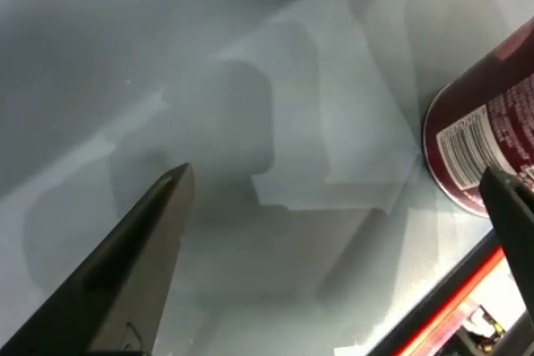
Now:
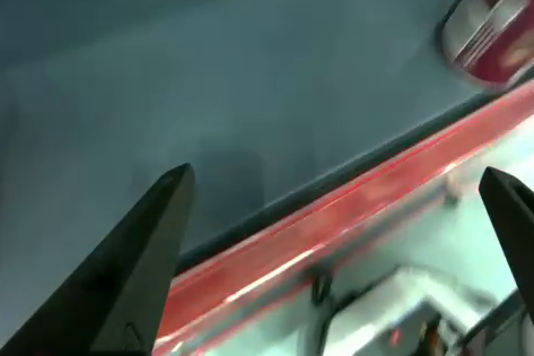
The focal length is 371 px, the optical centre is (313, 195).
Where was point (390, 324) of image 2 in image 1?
hidden
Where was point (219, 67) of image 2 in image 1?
hidden
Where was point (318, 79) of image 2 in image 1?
[243, 265]
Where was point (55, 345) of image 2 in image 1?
on the gripper
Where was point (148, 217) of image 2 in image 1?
on the gripper
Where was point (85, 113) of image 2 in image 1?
out of view
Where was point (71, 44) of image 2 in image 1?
out of view
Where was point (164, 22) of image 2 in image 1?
out of view
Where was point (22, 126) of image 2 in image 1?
out of view
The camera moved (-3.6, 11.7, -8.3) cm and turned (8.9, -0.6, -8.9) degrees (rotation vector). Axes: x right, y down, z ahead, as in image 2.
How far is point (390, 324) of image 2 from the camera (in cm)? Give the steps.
Same point in image 1: hidden, so can't triangulate
Estimated depth ≈ 103.4 cm
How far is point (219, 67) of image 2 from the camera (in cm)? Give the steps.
Same point in image 1: hidden, so can't triangulate
Estimated depth ≈ 21.9 cm
